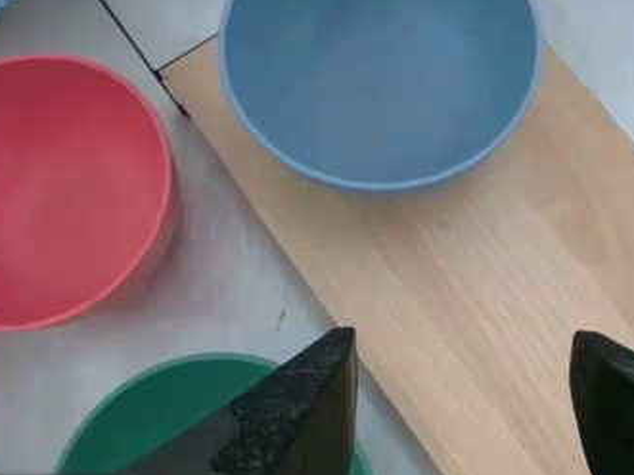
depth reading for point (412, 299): 33.3 cm.
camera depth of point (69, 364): 39.2 cm.
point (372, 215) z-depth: 34.8 cm.
